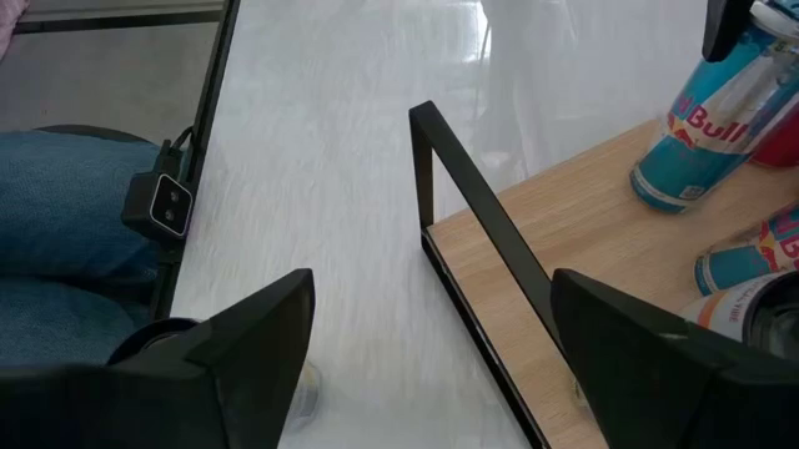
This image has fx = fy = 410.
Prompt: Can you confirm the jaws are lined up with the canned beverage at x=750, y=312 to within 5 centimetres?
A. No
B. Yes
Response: A

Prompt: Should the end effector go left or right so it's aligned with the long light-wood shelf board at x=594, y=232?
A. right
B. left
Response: A

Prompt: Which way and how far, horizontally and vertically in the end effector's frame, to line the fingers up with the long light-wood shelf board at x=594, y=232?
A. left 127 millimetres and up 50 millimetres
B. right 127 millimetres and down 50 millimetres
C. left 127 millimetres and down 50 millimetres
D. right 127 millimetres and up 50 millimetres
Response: B

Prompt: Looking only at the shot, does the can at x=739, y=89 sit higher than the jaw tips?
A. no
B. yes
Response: B

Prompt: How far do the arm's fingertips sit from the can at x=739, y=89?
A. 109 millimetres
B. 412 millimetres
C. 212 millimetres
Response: C

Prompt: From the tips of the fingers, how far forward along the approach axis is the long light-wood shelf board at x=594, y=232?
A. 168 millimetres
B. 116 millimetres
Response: A

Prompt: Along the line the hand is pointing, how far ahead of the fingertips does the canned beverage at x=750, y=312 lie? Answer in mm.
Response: 13 millimetres.

